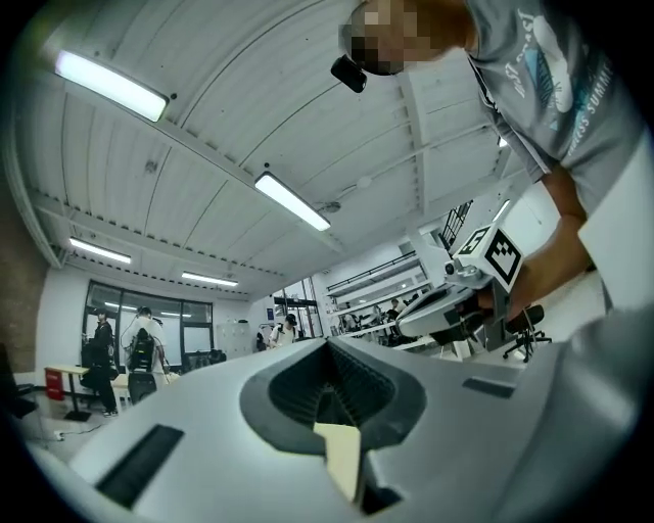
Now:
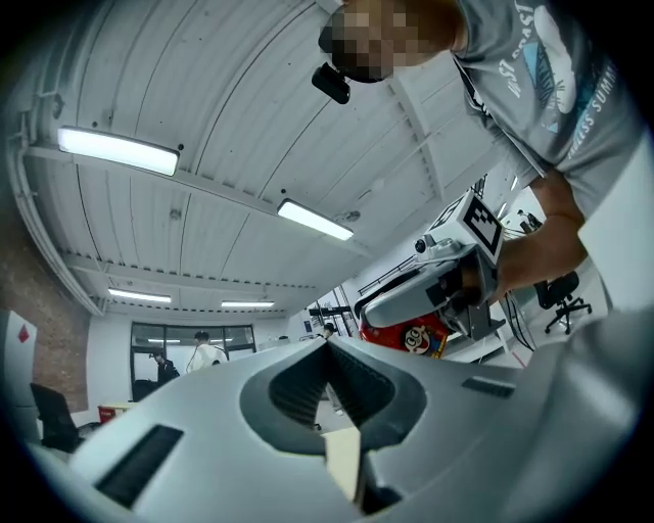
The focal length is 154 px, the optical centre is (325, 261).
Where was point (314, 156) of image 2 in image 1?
[306, 136]
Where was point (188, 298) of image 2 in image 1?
[149, 263]
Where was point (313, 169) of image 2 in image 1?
[302, 149]
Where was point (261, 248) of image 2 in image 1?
[232, 222]
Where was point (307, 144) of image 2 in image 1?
[302, 122]
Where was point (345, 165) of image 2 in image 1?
[337, 154]
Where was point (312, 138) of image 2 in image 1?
[309, 117]
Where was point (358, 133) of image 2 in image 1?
[357, 124]
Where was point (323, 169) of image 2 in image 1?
[313, 151]
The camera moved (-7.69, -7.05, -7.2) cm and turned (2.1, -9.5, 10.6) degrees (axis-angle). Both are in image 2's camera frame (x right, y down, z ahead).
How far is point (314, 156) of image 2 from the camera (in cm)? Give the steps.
Same point in image 1: (306, 136)
Lens distortion: too large to triangulate
Depth ≈ 156.4 cm
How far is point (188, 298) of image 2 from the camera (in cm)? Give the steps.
Same point in image 1: (149, 263)
Lens distortion: too large to triangulate
Depth ≈ 288.8 cm
